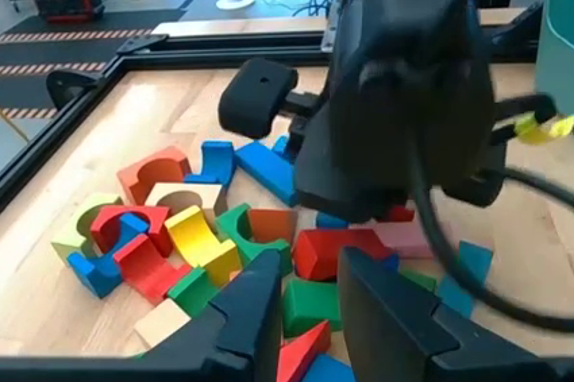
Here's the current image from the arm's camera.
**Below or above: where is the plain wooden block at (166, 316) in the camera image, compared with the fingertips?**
Below

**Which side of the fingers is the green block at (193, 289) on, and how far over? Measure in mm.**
Left by 61 millimetres

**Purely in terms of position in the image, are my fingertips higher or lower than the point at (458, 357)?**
Higher

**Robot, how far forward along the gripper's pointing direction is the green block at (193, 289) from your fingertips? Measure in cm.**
16 centimetres

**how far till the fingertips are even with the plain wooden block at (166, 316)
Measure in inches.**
5 inches

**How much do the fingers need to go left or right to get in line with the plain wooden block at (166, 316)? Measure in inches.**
Left by 3 inches

